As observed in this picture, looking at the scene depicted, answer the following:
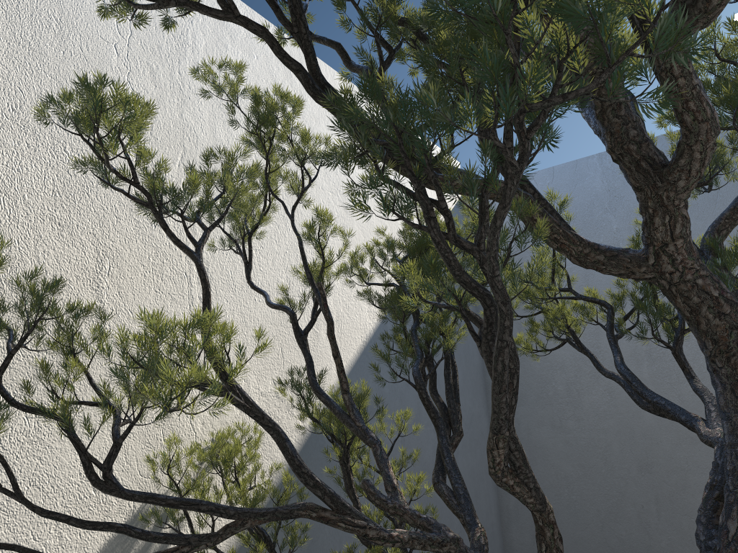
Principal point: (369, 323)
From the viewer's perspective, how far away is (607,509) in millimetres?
4118

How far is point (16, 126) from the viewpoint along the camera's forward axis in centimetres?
191

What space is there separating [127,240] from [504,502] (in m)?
3.30

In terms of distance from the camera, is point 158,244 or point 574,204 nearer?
point 158,244

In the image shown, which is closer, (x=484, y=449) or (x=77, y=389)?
(x=77, y=389)

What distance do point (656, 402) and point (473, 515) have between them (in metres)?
0.59

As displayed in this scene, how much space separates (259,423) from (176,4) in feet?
2.81

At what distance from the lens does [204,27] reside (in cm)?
269

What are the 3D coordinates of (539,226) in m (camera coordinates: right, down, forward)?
(0.35, -0.20, 1.30)

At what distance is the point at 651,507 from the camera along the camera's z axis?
3979 millimetres

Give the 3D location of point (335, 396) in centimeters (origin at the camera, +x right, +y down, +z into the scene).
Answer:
(-12, 26, 224)

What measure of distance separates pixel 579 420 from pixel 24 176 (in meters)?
3.57

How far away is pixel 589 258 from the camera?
145 cm

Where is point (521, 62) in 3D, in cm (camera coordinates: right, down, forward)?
(18, -30, 73)

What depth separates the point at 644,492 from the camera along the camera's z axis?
4011 millimetres

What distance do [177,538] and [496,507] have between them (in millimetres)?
3523

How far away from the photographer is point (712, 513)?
1340mm

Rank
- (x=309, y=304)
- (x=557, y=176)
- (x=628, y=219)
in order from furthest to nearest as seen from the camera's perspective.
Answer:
(x=557, y=176) → (x=628, y=219) → (x=309, y=304)

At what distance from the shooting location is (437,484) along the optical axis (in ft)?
5.90

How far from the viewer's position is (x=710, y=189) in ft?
6.40

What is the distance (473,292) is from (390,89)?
40cm

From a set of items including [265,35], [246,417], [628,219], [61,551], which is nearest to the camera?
[265,35]

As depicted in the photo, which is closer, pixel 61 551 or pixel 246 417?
pixel 61 551
